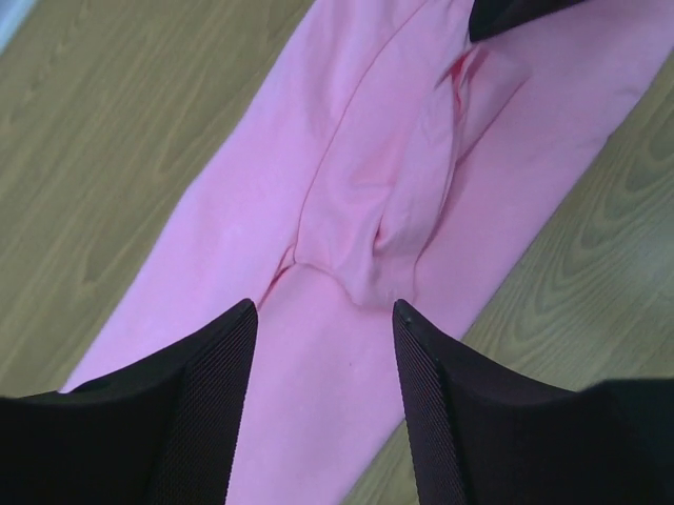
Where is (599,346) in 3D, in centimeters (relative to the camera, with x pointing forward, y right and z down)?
(23.2, 14.8, 5.1)

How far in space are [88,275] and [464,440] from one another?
13.56 inches

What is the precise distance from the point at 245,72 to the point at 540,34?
0.677ft

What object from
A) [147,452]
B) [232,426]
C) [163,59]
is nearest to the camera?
[147,452]

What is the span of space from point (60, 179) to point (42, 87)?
3.73 inches

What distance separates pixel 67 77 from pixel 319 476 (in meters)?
0.391

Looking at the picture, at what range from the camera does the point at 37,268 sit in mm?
344

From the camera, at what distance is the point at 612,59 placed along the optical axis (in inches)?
9.31

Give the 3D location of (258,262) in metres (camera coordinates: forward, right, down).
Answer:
(0.274, -0.054, 0.003)

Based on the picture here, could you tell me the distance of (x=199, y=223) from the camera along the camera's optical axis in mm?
292

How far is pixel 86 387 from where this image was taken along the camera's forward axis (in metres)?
0.075

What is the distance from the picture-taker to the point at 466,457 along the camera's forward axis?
2.57 inches

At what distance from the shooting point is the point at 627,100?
0.772 feet

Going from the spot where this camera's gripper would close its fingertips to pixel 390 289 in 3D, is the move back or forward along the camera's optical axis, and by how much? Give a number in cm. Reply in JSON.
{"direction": "forward", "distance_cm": 11.0}

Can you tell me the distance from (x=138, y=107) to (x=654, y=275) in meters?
0.384

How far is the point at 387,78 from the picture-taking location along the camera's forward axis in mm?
274

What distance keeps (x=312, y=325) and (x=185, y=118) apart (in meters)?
0.194

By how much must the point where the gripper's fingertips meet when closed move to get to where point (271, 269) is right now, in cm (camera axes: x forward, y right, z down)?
(12.0, -3.8, -1.1)

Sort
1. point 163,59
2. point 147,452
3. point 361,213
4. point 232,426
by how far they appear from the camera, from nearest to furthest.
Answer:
point 147,452 < point 232,426 < point 361,213 < point 163,59

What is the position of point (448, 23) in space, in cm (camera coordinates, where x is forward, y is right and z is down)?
(26.9, 7.1, -15.4)

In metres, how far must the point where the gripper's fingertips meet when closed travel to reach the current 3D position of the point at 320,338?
0.124

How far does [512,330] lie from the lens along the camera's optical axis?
24.5cm

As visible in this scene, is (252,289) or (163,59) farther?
(163,59)

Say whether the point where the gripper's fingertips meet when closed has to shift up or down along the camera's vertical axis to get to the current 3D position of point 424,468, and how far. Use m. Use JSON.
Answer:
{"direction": "down", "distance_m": 0.032}

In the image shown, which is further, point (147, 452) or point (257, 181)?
point (257, 181)

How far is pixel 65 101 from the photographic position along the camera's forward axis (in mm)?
361
